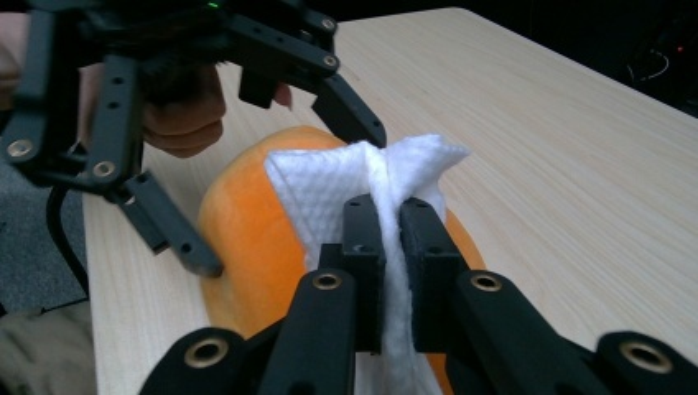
the spot at pixel (476, 272) z distance from camera:
7cm.
depth at the spot at pixel (680, 37):
134cm.
camera depth of the spot at pixel (469, 129):
36cm.
the spot at pixel (433, 303) observed depth:
8cm.
